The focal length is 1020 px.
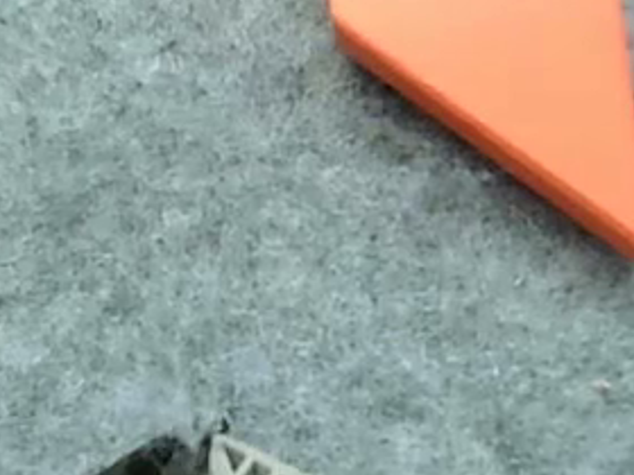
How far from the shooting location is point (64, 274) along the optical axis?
14.0 cm

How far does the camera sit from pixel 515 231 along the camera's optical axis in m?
0.135

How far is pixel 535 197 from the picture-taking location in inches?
5.31

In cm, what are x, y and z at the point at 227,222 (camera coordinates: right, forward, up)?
(-1.2, 13.9, 0.2)

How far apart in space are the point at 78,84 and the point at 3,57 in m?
0.012

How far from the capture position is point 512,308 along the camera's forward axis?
133 millimetres

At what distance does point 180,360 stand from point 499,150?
0.164ft

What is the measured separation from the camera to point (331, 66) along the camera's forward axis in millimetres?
140

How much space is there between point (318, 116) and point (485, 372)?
1.60 inches

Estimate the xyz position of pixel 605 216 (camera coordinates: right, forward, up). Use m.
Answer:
(0.034, 0.125, 0.002)

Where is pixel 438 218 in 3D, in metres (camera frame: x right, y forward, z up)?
(0.016, 0.136, 0.002)

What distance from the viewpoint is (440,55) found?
0.423 ft

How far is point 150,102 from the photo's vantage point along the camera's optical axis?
5.59 inches

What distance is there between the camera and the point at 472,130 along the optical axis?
5.05 inches

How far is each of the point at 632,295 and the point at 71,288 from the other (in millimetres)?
74

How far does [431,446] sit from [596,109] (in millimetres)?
47

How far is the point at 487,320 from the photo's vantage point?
0.438 feet
